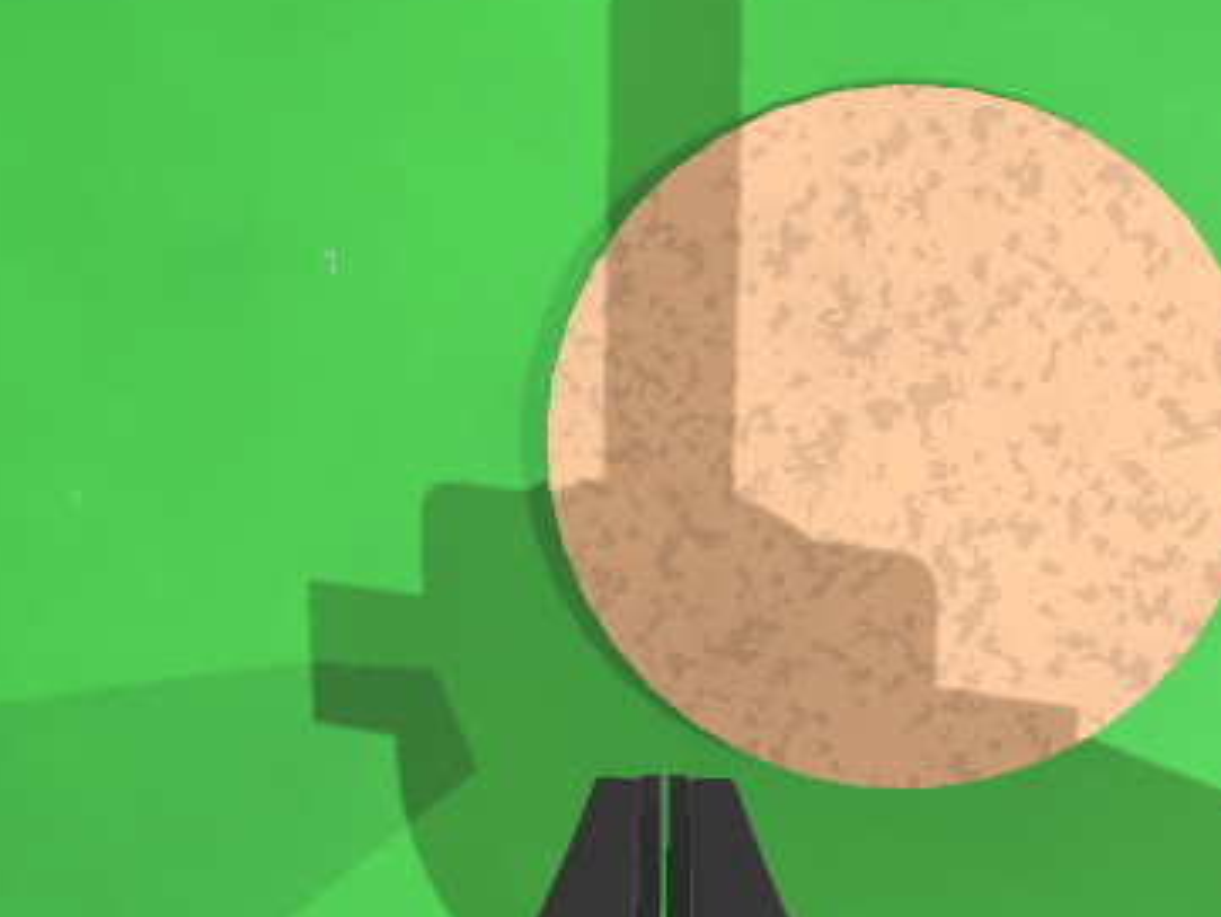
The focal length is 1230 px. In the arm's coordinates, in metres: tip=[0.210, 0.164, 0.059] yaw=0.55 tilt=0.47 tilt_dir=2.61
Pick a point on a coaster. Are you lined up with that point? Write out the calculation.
Coaster: pixel (904, 438)
Spot straight below the gripper: (725, 734)
Gap right in the image ≈ 0.023 m
Gap up in the image ≈ 0.042 m
Image right, in the arm's axes = (cos(yaw), sin(yaw)) = (cos(0.55), sin(0.55)) = (0.853, 0.523)
Image up, in the arm's axes = (-sin(yaw), cos(yaw)) = (-0.523, 0.853)
Move = gap right × image right + gap up × image up = 0.023 × (0.853, 0.523) + 0.042 × (-0.523, 0.853) = (-0.002, 0.048) m
New position = tip + move = (0.210, 0.164) + (-0.002, 0.048) = (0.208, 0.212) m
Distance to move = √((-0.002)² + 0.048²) = 0.048 m
Lined up (within 0.02 m)? 0.048 ≥ 0.02, so no
